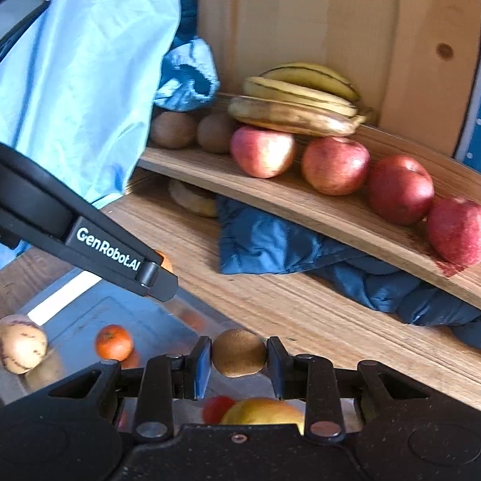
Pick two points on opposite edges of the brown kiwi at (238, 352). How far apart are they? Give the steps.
Physical span ≈ 2.3 cm
Endpoints: (235, 328), (242, 376)
Apparent span = √((242 - 235)² + (376 - 328)²) = 49 px
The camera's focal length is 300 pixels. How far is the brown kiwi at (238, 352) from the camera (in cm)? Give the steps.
Depth = focal length · physical span / apparent span = 300 · 2.3 / 49 = 14.1 cm
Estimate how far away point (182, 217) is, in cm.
35.2
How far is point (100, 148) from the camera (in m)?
0.301
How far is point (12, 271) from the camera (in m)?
0.267
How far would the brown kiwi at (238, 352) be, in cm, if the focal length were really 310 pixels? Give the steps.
Depth = focal length · physical span / apparent span = 310 · 2.3 / 49 = 14.6 cm
